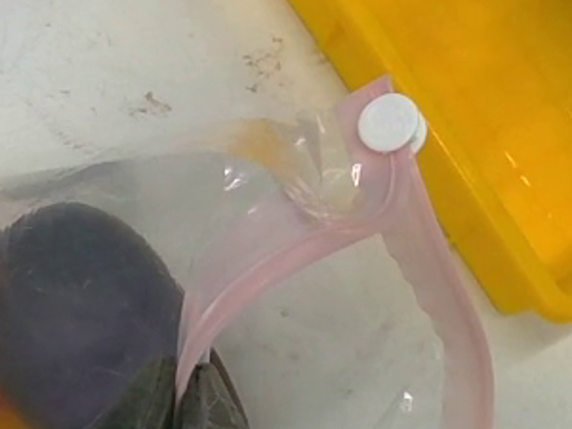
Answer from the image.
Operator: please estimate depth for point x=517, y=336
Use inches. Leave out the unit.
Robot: 17.3
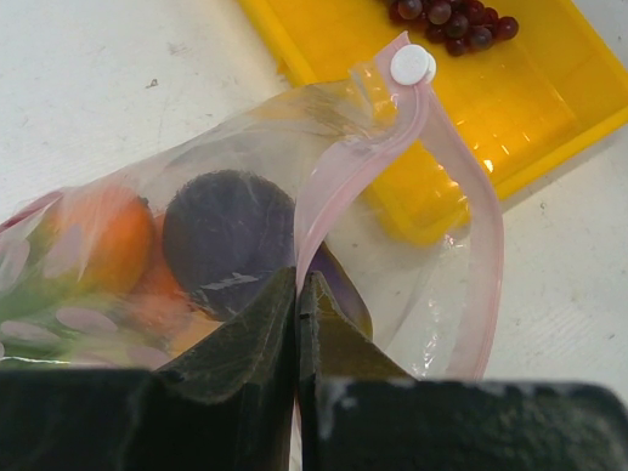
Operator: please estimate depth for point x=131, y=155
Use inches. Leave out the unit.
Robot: 16.2
